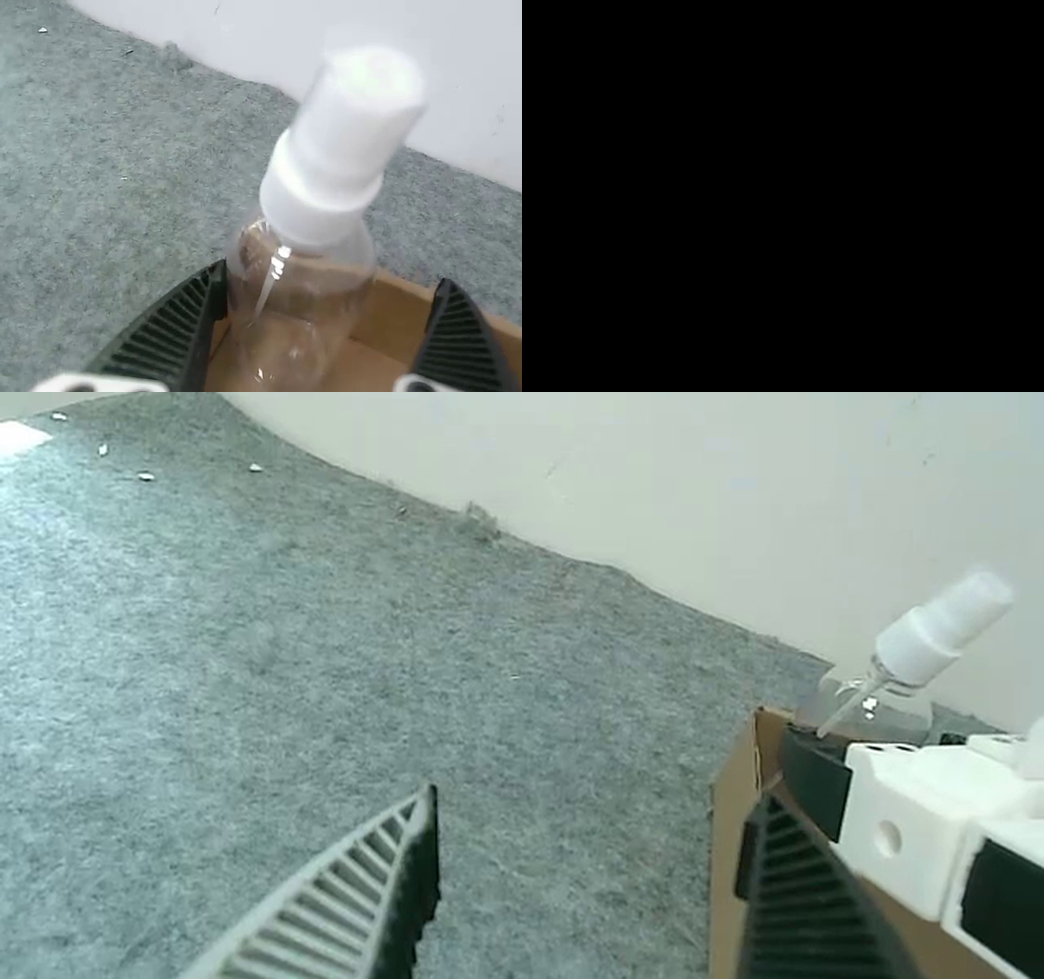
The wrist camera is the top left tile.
Estimate the distance between the camera and pixel x=132, y=169. Measure in cm.
25.0 cm
How far would I have to move to get from pixel x=227, y=206 to pixel x=111, y=109 in a straight line? Measure in cm.
14.2 cm
What is the depth value of pixel x=77, y=299? Measure in cm.
18.5 cm
Which is farther from the spot the photo was taken from, pixel x=96, y=231 or pixel x=26, y=157?
Pixel x=26, y=157
